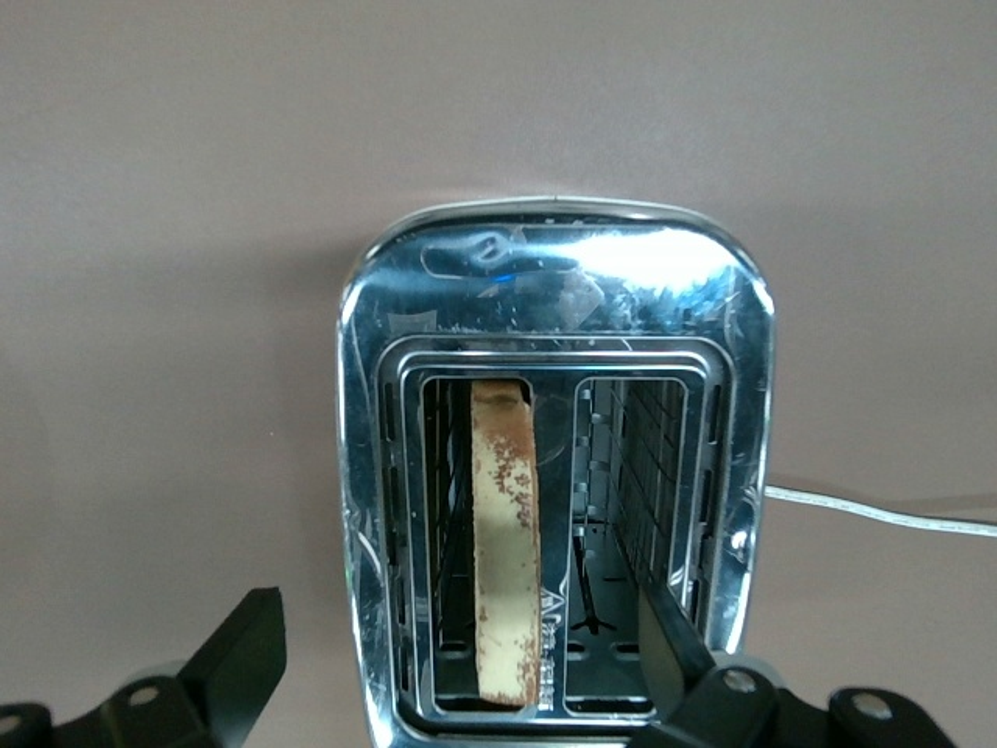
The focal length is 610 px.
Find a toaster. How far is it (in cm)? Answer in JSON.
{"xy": [625, 315], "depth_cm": 19.4}
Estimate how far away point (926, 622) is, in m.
0.431
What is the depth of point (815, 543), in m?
0.415
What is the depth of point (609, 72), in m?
0.338
